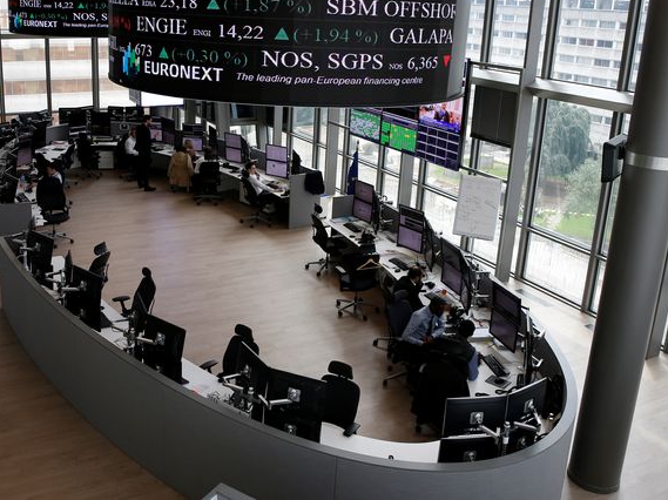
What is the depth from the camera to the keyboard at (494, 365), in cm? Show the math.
Opposite edges: (485, 355), (505, 376)
Physical span parallel to the image plane: about 27.2 cm
Span in the image = sqrt((505 - 485)^2 + (376 - 355)^2) = 29 px
Focal length: about 720 px
Depth = focal length * physical span / span in the image = 720 * 27.2 / 29 = 675.3 cm
